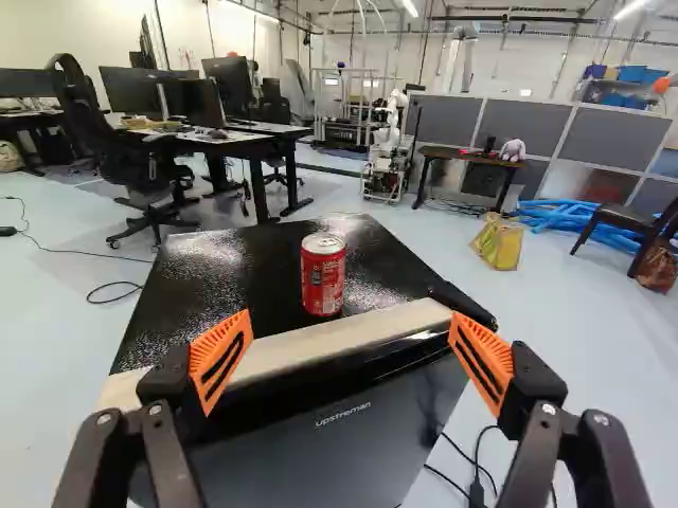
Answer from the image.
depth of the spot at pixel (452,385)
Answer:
~1.3 feet
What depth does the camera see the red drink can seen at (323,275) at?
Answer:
~1.0 feet
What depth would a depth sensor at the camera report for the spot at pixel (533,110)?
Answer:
~8.7 feet
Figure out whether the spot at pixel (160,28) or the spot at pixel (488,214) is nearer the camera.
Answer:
The spot at pixel (488,214)
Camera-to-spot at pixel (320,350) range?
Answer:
~1.0 feet
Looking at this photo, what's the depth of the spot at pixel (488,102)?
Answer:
~9.1 feet
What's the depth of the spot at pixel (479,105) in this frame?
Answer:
~9.3 feet
